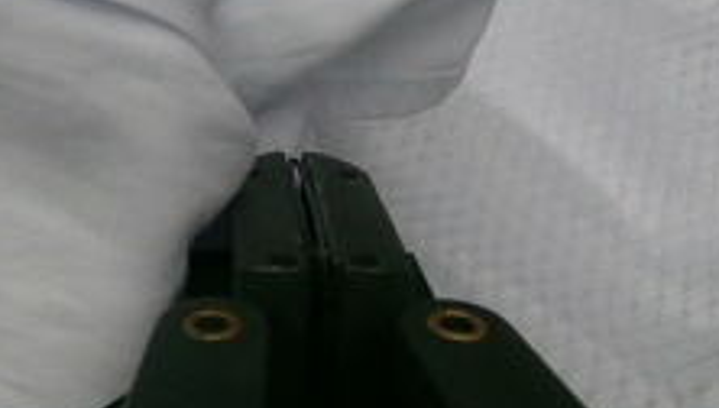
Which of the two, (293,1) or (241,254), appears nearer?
(241,254)

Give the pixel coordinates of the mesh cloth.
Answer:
[646,124]

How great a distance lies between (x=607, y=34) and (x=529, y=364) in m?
0.193

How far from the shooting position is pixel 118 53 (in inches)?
4.51

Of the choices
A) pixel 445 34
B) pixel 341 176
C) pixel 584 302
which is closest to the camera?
pixel 341 176

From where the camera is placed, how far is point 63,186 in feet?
0.386

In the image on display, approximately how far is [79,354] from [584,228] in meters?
0.151

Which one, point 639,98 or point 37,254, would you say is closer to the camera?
point 37,254

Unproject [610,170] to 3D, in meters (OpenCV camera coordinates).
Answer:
(0.071, -0.010, 0.221)

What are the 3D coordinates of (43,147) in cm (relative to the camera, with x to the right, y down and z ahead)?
(-5.7, -1.0, 11.9)

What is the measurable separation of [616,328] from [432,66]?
0.094m

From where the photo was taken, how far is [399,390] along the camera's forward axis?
76 mm

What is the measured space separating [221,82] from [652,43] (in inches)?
6.61

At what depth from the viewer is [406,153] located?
8.73 inches

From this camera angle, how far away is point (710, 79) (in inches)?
9.20

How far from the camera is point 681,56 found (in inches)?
9.31

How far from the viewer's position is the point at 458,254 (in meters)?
0.211

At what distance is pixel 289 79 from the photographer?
13.9 centimetres
